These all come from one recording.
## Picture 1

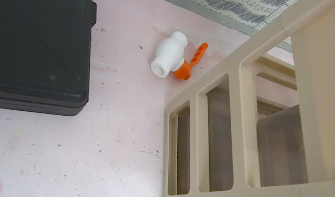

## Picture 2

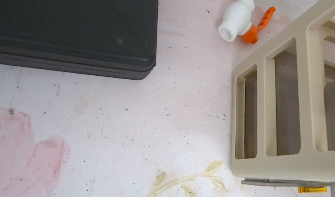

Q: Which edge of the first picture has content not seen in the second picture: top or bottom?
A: Top
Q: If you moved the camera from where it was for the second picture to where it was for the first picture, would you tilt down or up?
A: Up
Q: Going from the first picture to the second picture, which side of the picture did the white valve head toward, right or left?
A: Right
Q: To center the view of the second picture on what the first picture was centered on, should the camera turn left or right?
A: Right
